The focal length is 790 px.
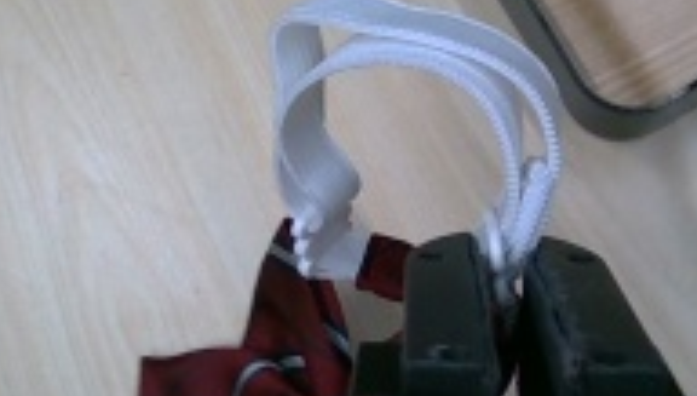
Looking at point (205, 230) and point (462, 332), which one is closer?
point (462, 332)

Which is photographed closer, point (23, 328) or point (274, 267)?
point (274, 267)

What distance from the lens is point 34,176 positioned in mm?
285

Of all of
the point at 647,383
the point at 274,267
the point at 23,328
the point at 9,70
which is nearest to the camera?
the point at 647,383

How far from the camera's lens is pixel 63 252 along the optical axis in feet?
0.907

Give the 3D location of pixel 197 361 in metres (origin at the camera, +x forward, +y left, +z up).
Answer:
(0.255, 0.047, -0.053)

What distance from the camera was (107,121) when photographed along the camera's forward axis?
28.5 cm

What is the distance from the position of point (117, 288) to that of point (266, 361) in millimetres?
59

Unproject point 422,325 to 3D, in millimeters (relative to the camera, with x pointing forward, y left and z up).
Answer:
(81, -8, -13)

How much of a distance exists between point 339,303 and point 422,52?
0.152 m

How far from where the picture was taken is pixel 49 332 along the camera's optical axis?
271 millimetres

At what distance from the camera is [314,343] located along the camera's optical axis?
243 millimetres

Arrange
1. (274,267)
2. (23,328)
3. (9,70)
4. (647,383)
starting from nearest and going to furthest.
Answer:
(647,383) < (274,267) < (23,328) < (9,70)

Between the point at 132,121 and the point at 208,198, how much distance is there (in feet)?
0.132

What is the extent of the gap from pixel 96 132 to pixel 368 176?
9.8 cm

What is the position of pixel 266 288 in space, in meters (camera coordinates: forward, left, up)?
(0.250, 0.025, -0.029)

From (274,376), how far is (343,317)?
1.09 inches

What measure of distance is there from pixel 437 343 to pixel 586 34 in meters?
0.198

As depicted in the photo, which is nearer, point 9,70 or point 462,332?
point 462,332

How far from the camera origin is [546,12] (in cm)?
25.3

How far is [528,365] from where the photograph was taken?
0.090m

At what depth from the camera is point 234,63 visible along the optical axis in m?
0.281

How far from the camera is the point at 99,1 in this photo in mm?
297
